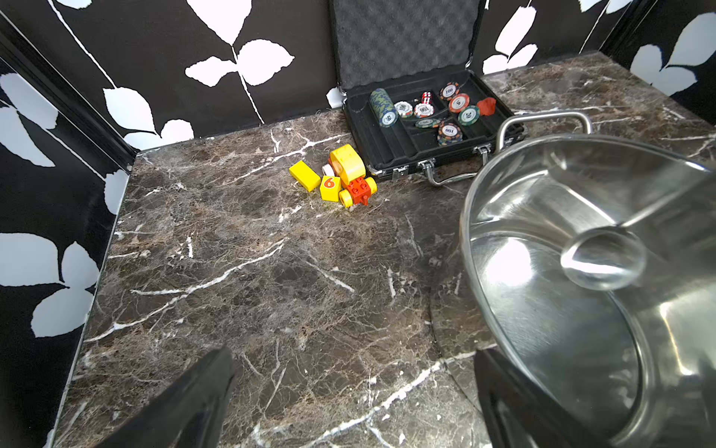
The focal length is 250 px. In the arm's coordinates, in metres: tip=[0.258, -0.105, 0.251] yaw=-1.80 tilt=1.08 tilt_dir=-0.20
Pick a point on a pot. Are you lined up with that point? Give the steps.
Pot: at (617, 352)
Spot straight below the gripper: (362, 390)
Gap right in the picture: about 0.294 m
Gap up in the picture: about 0.033 m
Picture right, in the arm's axes = (cos(yaw), sin(yaw)) = (cos(-1.80), sin(-1.80)) = (-0.227, -0.974)
Picture up, in the arm's axes = (-sin(yaw), cos(yaw)) = (0.974, -0.227)
Move = gap right * picture right + gap up * picture up = 0.294 * (-0.227, -0.974) + 0.033 * (0.974, -0.227) = (-0.035, -0.294) m
Target = tip + move = (0.258, -0.105) + (-0.035, -0.294) = (0.223, -0.399) m
Length of the move = sqrt((-0.035)^2 + (-0.294)^2) = 0.296 m
Lined up (within 0.02 m)? 0.296 >= 0.02, so no
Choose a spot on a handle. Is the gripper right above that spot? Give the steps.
Handle: at (575, 112)
Spot straight below the gripper: (362, 390)
Gap right in the picture: about 0.230 m
Gap up in the picture: about 0.218 m
Picture right, in the arm's axes = (cos(yaw), sin(yaw)) = (cos(-1.80), sin(-1.80)) = (-0.227, -0.974)
Picture up, in the arm's axes = (-sin(yaw), cos(yaw)) = (0.974, -0.227)
Move = gap right * picture right + gap up * picture up = 0.230 * (-0.227, -0.974) + 0.218 * (0.974, -0.227) = (0.160, -0.274) m
Target = tip + move = (0.258, -0.105) + (0.160, -0.274) = (0.418, -0.379) m
Length of the move = sqrt(0.160^2 + (-0.274)^2) = 0.317 m
Lined up (within 0.02 m)? 0.317 >= 0.02, so no
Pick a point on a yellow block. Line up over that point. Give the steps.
Yellow block: at (302, 173)
Spot straight below the gripper: (362, 390)
Gap right in the picture: about -0.101 m
Gap up in the picture: about 0.305 m
Picture right, in the arm's axes = (cos(yaw), sin(yaw)) = (cos(-1.80), sin(-1.80)) = (-0.227, -0.974)
Picture up, in the arm's axes = (-sin(yaw), cos(yaw)) = (0.974, -0.227)
Move = gap right * picture right + gap up * picture up = -0.101 * (-0.227, -0.974) + 0.305 * (0.974, -0.227) = (0.320, 0.029) m
Target = tip + move = (0.258, -0.105) + (0.320, 0.029) = (0.578, -0.076) m
Length of the move = sqrt(0.320^2 + 0.029^2) = 0.321 m
Already lined up (within 0.02 m)? 0.321 >= 0.02, so no
